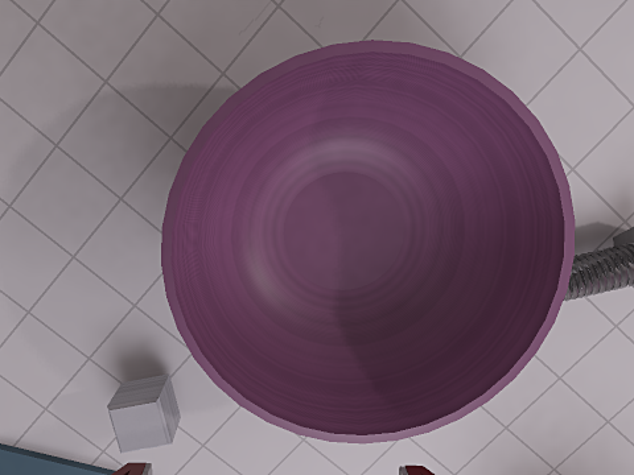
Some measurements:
What planar nudge makes the fingers point straight at the bowl @ [367, 242]?
A: left by 36 mm; up by 50 mm
B: right by 36 mm; up by 50 mm
C: left by 36 mm; down by 50 mm
D: right by 36 mm; down by 50 mm
Answer:
B: right by 36 mm; up by 50 mm
Which way must you shift to be aligned with the cube @ [144, 413]: left or right?
A: left
B: right
Answer:
A: left
In the wrist cam, what up/down offset separates the end effector's pointing axis from pixel [427, 380]? Roughly is fine.
Answer:
Up by 7 mm.
Figure out the three-component gripper-frame offset to pixel [50, 156].
A: left by 87 mm; up by 82 mm; forward by 70 mm
B: right by 87 mm; up by 82 mm; forward by 70 mm
C: right by 87 mm; down by 82 mm; forward by 70 mm
D: left by 87 mm; down by 82 mm; forward by 70 mm
Answer:
A: left by 87 mm; up by 82 mm; forward by 70 mm
Does the end effector have to travel left to line up with pixel [427, 380]?
A: Yes
B: No
Answer:
B: No
